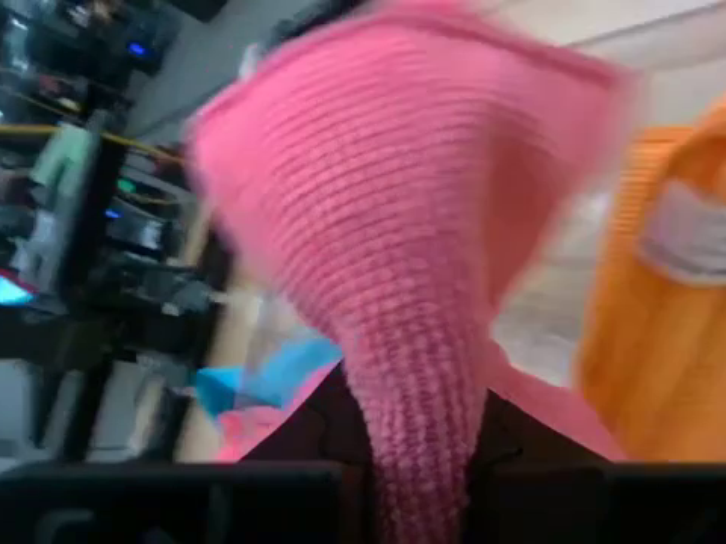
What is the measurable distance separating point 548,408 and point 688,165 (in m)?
0.128

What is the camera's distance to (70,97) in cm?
406.3

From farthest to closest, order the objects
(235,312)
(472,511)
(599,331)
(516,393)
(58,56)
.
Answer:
(58,56)
(235,312)
(599,331)
(516,393)
(472,511)

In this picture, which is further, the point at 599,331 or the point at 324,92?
the point at 599,331

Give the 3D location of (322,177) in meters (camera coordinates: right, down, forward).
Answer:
(-0.006, -0.013, 0.070)

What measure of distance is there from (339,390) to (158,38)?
520.0cm

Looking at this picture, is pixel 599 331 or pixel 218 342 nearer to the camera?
pixel 599 331

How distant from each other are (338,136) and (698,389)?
163mm

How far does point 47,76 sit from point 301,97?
493.4 centimetres

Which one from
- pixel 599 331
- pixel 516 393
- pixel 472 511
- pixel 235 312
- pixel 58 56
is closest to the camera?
pixel 472 511

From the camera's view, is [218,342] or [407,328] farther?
[218,342]

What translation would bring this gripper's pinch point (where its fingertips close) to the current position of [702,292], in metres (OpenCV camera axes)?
(0.109, -0.012, 0.061)

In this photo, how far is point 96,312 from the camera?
0.477 metres

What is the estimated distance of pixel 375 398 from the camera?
2.64 inches

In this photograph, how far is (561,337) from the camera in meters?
0.226

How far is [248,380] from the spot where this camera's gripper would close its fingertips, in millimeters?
298

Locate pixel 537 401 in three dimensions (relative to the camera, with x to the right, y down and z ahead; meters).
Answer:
(0.037, 0.027, 0.104)

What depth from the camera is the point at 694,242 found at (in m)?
0.173

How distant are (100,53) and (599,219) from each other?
496.7 centimetres

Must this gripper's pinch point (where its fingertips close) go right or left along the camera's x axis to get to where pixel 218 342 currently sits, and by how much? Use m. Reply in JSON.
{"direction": "left", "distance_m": 0.168}

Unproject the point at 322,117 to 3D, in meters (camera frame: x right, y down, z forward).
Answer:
(-0.006, -0.023, 0.072)

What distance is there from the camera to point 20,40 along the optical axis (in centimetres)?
380.4

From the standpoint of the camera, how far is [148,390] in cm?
61.3

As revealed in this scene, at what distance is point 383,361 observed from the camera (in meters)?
0.067

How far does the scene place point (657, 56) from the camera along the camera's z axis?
8.95 inches

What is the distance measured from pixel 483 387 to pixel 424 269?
0.062 feet

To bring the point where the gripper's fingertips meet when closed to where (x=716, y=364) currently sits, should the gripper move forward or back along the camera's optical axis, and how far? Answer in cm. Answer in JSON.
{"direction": "forward", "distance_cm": 5.5}
